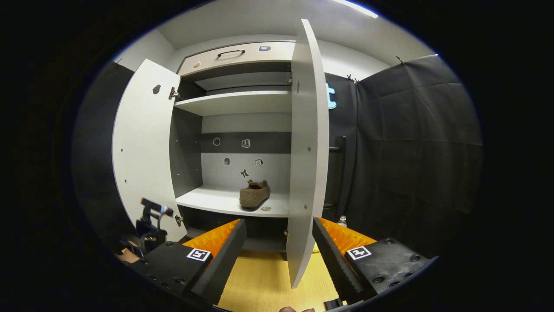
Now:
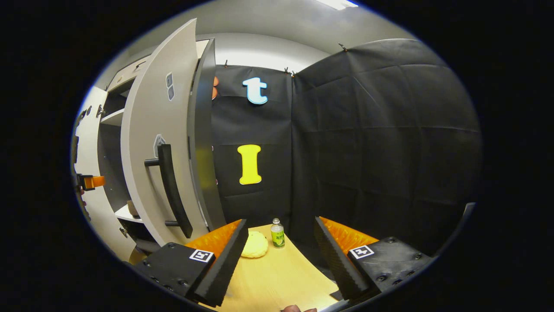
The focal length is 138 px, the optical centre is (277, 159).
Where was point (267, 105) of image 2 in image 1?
[336, 110]
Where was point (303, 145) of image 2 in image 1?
[367, 152]
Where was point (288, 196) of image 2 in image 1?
[344, 199]
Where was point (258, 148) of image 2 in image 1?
hidden
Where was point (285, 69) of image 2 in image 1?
[348, 76]
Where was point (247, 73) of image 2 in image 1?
hidden
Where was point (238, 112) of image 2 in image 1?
hidden
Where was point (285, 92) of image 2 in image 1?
[350, 99]
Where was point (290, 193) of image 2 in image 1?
[347, 196]
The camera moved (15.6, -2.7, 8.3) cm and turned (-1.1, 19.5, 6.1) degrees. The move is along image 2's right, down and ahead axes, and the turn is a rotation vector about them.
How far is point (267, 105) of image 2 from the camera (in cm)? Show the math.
Match in image 1: (336, 110)
Lens distortion: too large to triangulate
Depth by eye ≈ 103.1 cm
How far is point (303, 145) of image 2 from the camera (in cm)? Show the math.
Match in image 1: (367, 152)
Lens distortion: too large to triangulate
Depth by eye ≈ 104.3 cm
